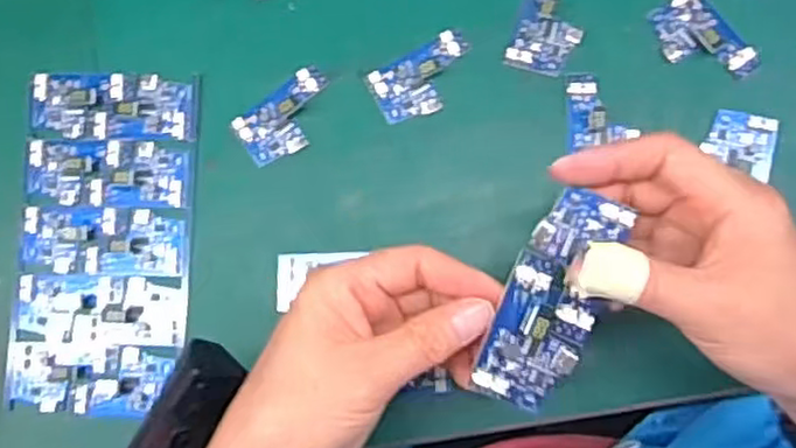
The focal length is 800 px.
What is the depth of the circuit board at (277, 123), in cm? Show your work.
Edge pixels: (243, 145), (327, 81)
True size ≈ 5.9 cm
Apparent size = √((327 − 243)² + (145 − 81)²) = 106 px
Depth = focal length × true size ÷ apparent size = 800 × 5.9 ÷ 106 = 44.5 cm
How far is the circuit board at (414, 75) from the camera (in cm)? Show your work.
Edge pixels: (373, 97), (467, 44)
True size ≈ 6.0 cm
Apparent size = √((467 − 373)² + (97 − 44)²) = 108 px
Depth = focal length × true size ÷ apparent size = 800 × 6.0 ÷ 108 = 44.4 cm
